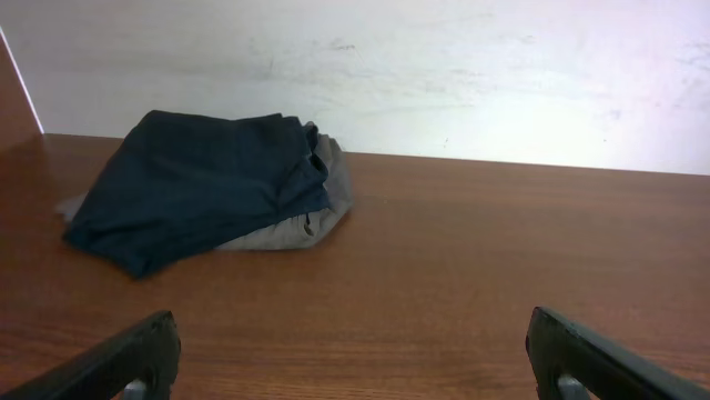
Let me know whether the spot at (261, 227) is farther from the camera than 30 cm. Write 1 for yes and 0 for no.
1

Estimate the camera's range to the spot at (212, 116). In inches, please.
The camera is 23.4 in from the spot at (212, 116).

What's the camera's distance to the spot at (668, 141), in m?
About 0.599 m from the camera.

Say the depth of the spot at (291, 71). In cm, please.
Estimated at 55.7 cm.

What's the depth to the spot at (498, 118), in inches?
Close to 23.1 in.

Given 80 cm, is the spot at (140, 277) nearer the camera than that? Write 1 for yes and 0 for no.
1

